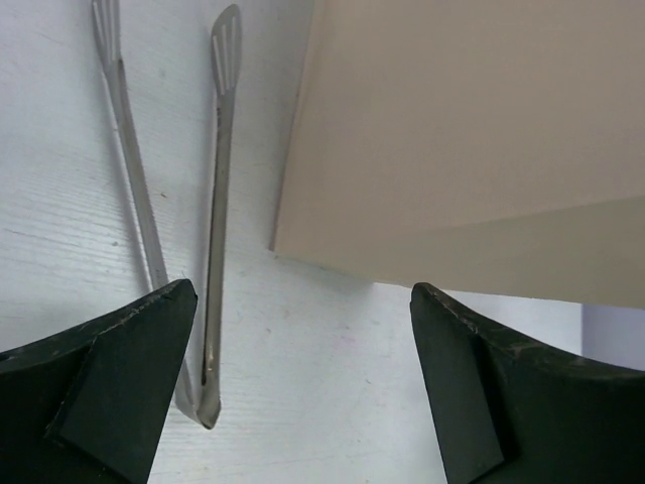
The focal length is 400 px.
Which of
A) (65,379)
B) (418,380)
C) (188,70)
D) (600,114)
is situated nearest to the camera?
(65,379)

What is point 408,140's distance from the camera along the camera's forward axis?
0.223 metres

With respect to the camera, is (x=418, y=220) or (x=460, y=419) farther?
(x=418, y=220)

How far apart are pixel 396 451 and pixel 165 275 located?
281 millimetres

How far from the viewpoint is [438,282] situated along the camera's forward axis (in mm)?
277

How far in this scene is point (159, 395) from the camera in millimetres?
119

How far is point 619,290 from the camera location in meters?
0.205

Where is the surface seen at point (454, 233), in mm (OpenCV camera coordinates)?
(72, -6, 204)

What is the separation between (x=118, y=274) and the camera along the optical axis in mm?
236

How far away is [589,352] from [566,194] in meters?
0.730

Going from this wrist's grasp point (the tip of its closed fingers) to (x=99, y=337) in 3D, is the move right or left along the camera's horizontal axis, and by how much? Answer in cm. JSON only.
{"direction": "left", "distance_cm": 4.4}

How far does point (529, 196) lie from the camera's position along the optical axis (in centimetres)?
17.2

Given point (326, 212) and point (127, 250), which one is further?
point (326, 212)

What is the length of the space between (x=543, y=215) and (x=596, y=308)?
0.722 m

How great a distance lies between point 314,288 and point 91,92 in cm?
20.8

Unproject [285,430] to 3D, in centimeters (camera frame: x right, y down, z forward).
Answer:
(-2.2, 14.2, 30.3)

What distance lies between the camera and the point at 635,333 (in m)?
0.692

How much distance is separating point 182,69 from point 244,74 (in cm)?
4.8

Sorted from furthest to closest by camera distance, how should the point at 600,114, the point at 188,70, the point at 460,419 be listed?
the point at 188,70
the point at 600,114
the point at 460,419

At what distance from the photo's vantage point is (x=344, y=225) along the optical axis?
9.95 inches

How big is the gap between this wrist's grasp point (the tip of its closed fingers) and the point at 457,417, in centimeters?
7.0

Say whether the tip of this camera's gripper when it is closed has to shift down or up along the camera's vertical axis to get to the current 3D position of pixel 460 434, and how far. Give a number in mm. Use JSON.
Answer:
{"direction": "down", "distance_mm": 31}

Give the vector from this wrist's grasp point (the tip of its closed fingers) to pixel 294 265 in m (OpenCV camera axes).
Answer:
(-0.011, -0.001, 0.168)

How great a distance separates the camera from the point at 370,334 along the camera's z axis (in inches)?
14.43

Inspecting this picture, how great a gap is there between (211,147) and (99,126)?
0.071 m

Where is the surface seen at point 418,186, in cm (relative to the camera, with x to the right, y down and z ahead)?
(5.6, -3.2, 21.4)

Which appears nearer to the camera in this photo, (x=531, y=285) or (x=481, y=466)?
(x=481, y=466)
